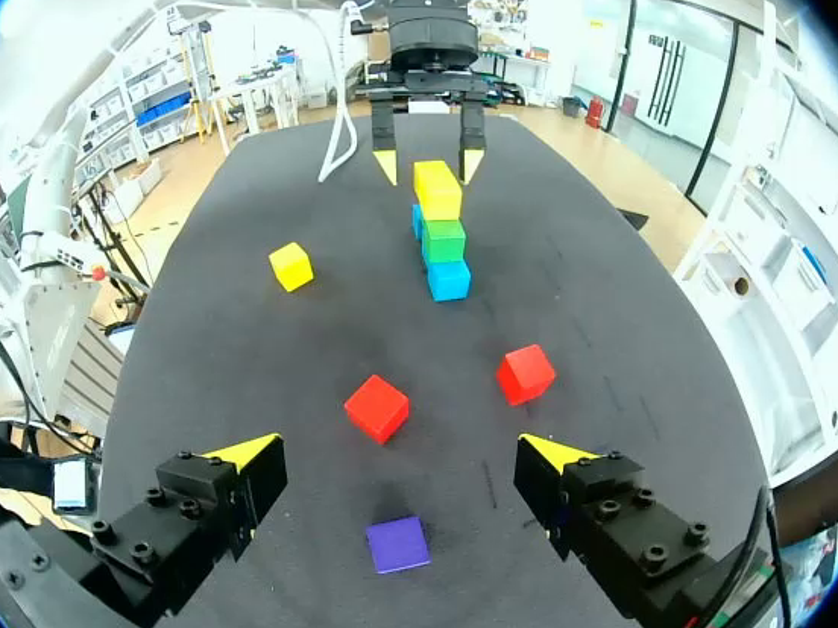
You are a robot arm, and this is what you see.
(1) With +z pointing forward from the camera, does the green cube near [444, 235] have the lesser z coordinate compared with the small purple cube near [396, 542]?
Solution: No.
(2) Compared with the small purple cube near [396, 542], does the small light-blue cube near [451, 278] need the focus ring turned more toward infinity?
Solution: Yes.
